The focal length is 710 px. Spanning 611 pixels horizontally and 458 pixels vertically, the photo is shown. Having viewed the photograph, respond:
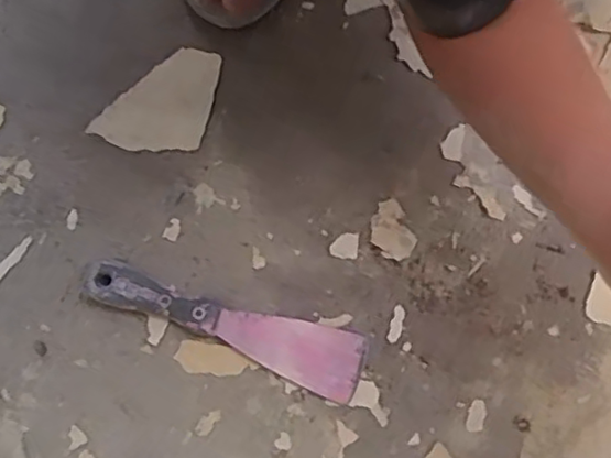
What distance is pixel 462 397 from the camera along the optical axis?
500mm

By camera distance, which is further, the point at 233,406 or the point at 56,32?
the point at 56,32

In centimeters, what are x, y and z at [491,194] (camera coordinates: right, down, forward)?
(13.9, -2.6, 52.9)

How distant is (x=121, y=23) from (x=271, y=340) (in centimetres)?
27.2

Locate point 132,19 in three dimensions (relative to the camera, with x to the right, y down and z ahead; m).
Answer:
(-0.135, -0.164, 0.551)

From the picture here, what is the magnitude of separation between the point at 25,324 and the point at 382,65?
328mm

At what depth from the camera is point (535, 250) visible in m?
0.522

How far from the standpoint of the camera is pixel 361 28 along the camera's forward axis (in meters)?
0.555

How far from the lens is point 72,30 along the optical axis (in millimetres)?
551

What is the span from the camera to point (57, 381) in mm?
497

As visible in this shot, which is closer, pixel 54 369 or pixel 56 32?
pixel 54 369

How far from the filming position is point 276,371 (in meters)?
0.496

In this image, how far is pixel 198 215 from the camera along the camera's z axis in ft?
1.714

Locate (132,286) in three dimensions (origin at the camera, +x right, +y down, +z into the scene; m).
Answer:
(-0.122, 0.041, 0.495)

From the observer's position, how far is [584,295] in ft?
1.689

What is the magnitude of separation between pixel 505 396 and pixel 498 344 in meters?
0.037

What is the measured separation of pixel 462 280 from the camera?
516mm

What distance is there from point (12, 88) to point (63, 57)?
0.045 meters

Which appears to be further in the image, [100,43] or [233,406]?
[100,43]

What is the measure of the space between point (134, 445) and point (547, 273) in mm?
320

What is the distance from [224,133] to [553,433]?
1.051 ft
